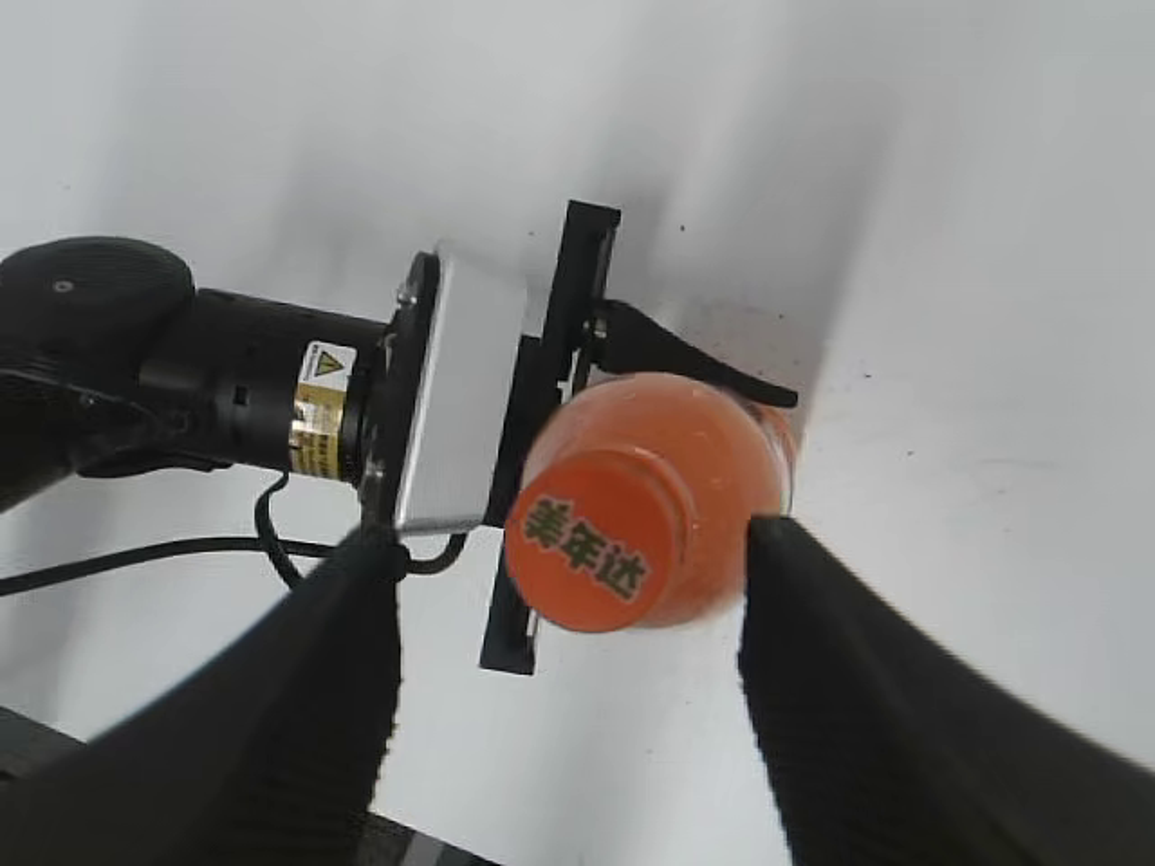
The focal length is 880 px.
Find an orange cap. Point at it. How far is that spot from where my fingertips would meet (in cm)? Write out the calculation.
Where the fingertips would meet: at (573, 585), depth ≈ 12.1 cm
Orange cap: at (596, 531), depth ≈ 14.2 cm
Ahead = object depth - fingertip depth = 14.2 - 12.1 = 2.1 cm
Right of the fingertips ≈ 0.4 cm
Down from the fingertips ≈ -0.4 cm
Distance = sqrt(ahead^2 + right^2 + down^2) = sqrt(2.1^2 + 0.4^2 + (-0.4)^2) = 2.2 cm
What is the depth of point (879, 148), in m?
0.358
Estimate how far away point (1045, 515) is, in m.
0.348
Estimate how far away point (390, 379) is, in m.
0.218
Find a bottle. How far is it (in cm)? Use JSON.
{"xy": [652, 469], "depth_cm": 14.5}
